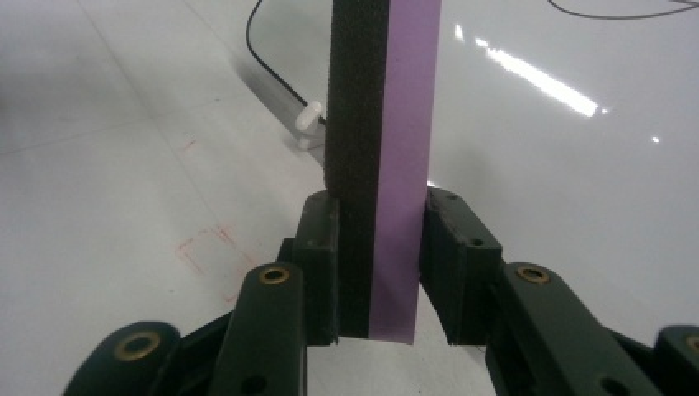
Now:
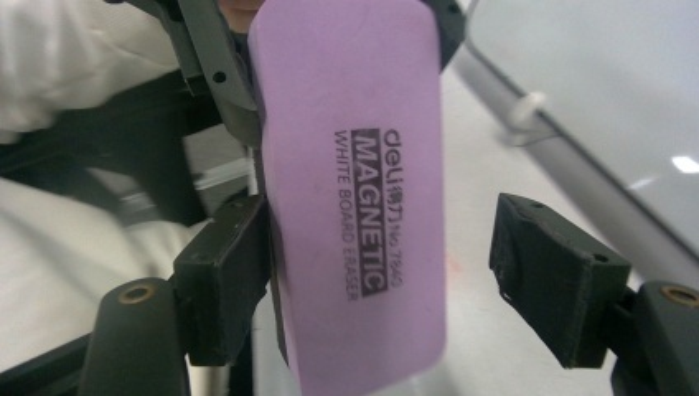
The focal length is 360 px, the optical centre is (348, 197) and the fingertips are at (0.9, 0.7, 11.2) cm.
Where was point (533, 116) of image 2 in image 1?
[316, 123]
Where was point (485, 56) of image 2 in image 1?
[266, 65]
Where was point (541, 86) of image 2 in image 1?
[317, 96]
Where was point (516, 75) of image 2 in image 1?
[296, 85]
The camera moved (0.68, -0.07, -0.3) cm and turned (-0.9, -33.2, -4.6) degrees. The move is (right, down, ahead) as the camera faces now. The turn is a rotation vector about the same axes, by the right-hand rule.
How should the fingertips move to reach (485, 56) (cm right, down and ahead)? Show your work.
Match in image 1: (266, 65)
Lens distortion: small
Without the rotation = (266, 65) rotated by (0.9, 33.2, 4.6) degrees = (494, 54)
Disparity in x = 494 - 485 = 9 px, too small to triangulate
Estimated depth ≈ 26.1 cm
Right of the camera = (x - centre x) · depth / focal length = (485 - 348) · 26.1 / 360 = 9.9 cm
Down from the camera = (y - centre y) · depth / focal length = (56 - 197) · 26.1 / 360 = -10.2 cm
Offset = (right, down, depth) - fingertips = (9.9, -10.2, 26.1) - (0.9, 0.7, 11.2) = (9.0, -10.9, 14.9) cm
Would the fingertips close on that exact spot? no
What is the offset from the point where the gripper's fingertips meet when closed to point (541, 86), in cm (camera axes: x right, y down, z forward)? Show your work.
Match in image 1: (317, 96)
Lens distortion: small, but the point shifts too little to triangulate reliably
Estimated depth ≈ 21.4 cm
Right of the camera ≈ 11.6 cm
Down from the camera ≈ -6.7 cm
Offset = (right, down, depth) - fingertips = (11.6, -6.7, 21.4) - (0.9, 0.7, 11.2) = (10.7, -7.4, 10.2) cm
Would the fingertips close on that exact spot? no
